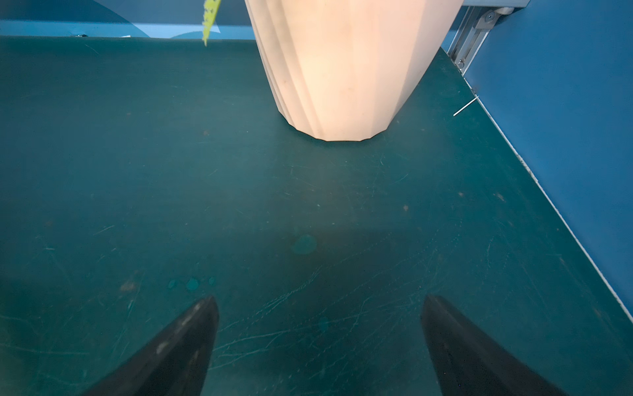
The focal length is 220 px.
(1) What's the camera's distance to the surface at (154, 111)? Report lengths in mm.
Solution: Approximately 241 millimetres.
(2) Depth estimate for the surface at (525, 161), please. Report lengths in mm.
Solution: Approximately 250 millimetres.
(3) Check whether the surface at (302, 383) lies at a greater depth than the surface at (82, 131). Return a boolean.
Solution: False
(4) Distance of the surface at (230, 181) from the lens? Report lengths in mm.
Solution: Approximately 198 millimetres.
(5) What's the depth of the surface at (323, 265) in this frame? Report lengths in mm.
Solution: Approximately 165 millimetres.
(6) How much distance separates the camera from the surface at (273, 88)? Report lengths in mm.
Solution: Approximately 197 millimetres.
